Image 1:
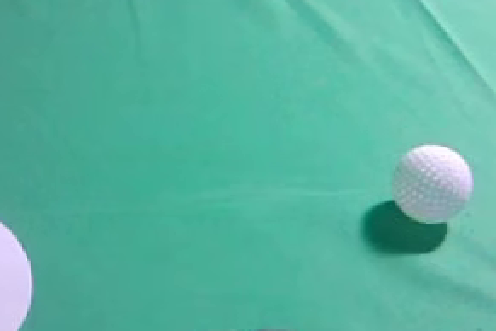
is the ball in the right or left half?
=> right
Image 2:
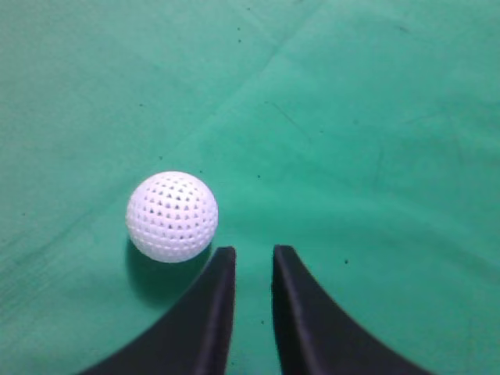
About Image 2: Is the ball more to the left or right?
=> left
